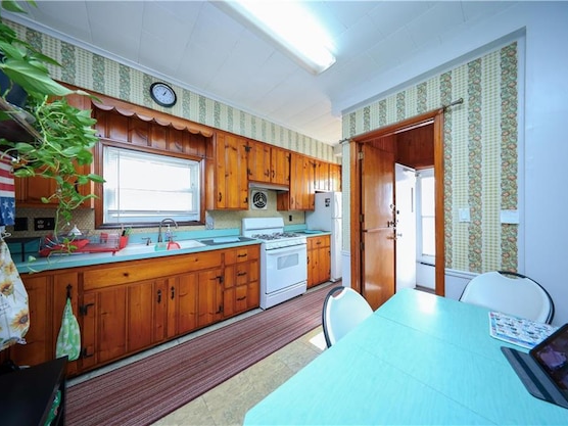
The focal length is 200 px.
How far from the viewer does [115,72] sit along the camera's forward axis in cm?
211

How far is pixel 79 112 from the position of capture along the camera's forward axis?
1149 millimetres

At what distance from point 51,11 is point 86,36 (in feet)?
0.75

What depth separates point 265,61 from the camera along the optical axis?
2081mm

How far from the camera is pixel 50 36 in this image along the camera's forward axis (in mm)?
1822

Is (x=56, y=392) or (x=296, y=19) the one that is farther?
(x=296, y=19)

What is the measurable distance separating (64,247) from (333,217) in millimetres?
3383

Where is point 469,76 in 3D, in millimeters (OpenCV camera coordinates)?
(1576, -1157, 1678)

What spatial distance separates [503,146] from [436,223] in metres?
0.74

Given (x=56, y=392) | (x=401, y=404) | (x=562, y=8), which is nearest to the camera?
(x=401, y=404)

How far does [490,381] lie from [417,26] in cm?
235

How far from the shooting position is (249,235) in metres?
3.17

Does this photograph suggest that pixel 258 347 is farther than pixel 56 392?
Yes

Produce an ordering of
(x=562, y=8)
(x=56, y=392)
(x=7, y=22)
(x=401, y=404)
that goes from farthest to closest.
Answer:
(x=7, y=22)
(x=562, y=8)
(x=56, y=392)
(x=401, y=404)

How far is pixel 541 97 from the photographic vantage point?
4.37 feet

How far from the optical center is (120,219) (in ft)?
7.67

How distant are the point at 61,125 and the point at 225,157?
1.77 meters

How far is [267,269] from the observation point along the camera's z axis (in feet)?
9.05

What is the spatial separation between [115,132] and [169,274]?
64.4 inches

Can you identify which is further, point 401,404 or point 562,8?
point 562,8

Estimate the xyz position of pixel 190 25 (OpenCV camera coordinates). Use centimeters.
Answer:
(-77, -155, 171)

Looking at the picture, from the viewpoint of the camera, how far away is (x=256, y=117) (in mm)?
3190

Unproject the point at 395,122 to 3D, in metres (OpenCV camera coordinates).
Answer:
(1.20, -0.97, 2.13)
